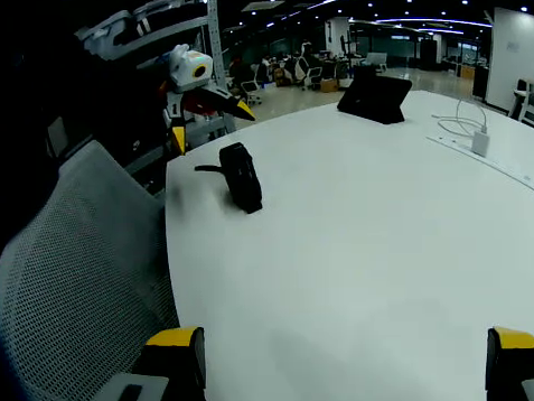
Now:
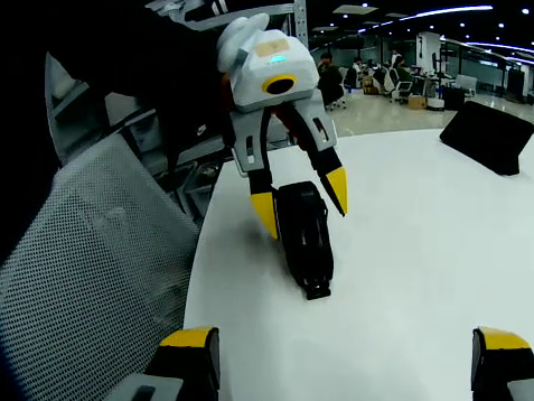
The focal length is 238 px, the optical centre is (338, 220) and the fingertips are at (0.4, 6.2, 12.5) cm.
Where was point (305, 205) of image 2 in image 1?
[240, 158]
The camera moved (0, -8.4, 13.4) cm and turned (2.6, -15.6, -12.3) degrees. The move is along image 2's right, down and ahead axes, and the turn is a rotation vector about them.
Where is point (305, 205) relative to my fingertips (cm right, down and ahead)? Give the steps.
Match in image 1: (240, 158)
Lens distortion: too large to triangulate
Estimated depth ≈ 20.7 cm
Right of the camera = (x − centre x) × depth / focal length = (305 − 338) × 20.7 / 238 = -2.9 cm
Down from the camera = (y − centre y) × depth / focal length = (205 − 220) × 20.7 / 238 = -1.3 cm
Offset = (right, down, depth) − fingertips = (-2.9, -1.3, 20.7) − (0.4, 6.2, 12.5) = (-3.3, -7.5, 8.2) cm
Between the fingers? no
